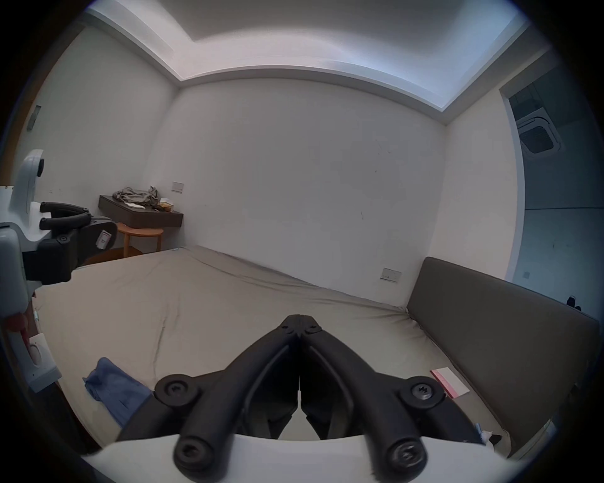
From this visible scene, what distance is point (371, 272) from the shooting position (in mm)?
1379

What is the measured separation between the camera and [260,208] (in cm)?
143.4

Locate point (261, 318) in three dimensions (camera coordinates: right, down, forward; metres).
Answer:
(-0.190, 0.355, 0.769)

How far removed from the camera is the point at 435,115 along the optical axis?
1113 millimetres

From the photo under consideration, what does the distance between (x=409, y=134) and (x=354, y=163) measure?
0.65 m

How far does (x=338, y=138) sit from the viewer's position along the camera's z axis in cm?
131.7

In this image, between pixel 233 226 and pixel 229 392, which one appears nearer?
pixel 229 392

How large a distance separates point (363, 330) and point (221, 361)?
2.438ft

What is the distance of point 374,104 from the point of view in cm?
124.2

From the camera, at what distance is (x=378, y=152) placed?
1.29 metres

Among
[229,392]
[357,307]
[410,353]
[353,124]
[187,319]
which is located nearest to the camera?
[229,392]

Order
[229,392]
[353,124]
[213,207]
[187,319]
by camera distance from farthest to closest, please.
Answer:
[213,207], [353,124], [187,319], [229,392]

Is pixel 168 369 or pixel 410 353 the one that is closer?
pixel 168 369

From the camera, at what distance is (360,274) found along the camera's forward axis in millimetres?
1389

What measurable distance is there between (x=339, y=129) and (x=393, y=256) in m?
1.17

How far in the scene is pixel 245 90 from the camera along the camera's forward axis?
4.414ft

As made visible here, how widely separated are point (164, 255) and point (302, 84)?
191.1 cm

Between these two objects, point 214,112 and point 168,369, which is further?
point 214,112

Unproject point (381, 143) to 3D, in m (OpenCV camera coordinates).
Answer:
(0.678, -0.836, 1.279)

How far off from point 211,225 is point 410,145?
1939 mm

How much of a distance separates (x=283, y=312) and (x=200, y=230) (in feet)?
3.85

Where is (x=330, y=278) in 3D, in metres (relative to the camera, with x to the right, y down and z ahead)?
(0.229, 0.293, 1.416)

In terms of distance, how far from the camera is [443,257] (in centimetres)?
107.8
